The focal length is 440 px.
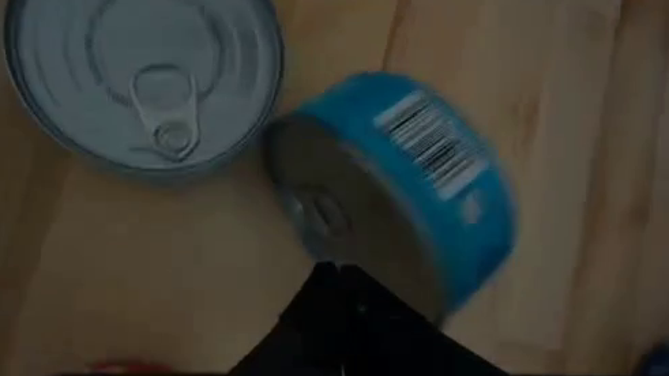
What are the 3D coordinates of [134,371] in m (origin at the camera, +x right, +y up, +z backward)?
(-0.072, -0.066, -0.151)

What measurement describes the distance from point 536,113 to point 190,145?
7.25 inches

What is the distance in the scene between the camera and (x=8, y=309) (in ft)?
0.465

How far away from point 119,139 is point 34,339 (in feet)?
0.257

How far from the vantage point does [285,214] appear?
18.3cm

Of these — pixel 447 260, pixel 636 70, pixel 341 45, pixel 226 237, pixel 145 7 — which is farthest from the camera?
pixel 636 70

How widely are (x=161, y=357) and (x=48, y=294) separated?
0.151ft

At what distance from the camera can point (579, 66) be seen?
0.843ft

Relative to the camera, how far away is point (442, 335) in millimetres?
71

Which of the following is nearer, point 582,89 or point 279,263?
point 279,263

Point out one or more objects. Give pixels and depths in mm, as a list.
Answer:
- flat tin [146,76]: 139 mm

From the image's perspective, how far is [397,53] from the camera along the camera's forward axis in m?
0.212

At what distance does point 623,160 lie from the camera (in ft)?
0.860

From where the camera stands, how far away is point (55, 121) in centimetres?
12.8

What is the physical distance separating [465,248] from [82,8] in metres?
0.133

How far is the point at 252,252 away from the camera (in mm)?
176

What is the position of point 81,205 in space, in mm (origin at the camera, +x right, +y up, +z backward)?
(-93, -6, -155)

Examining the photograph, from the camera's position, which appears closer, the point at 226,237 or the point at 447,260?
the point at 447,260
